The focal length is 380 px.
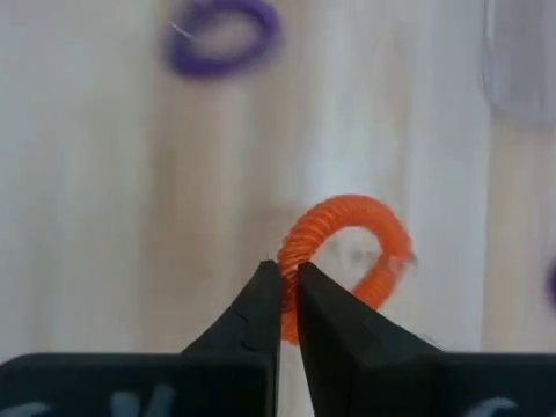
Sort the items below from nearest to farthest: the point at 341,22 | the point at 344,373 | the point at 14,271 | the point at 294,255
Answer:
the point at 344,373, the point at 294,255, the point at 14,271, the point at 341,22

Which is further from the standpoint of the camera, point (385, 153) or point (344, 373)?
point (385, 153)

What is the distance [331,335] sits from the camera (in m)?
0.07

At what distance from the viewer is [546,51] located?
8.10 inches

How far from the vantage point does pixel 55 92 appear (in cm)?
17.4

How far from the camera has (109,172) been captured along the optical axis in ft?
0.58

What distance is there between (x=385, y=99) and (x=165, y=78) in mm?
110

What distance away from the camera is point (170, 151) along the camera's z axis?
0.592ft

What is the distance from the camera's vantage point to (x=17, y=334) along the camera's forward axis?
170 mm

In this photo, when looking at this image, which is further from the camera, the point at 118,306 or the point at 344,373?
the point at 118,306

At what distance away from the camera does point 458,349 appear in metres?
0.20

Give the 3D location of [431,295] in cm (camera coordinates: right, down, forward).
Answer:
(7.7, 4.4, 19.6)

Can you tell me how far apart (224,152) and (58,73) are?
0.09 metres

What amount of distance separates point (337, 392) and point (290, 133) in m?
0.14

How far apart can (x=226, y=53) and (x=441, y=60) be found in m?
0.11

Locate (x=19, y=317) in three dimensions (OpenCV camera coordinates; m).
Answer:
(-0.124, 0.052, 0.170)

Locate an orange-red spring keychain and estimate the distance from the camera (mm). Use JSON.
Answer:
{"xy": [349, 257], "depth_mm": 191}

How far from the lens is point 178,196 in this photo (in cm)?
18.1
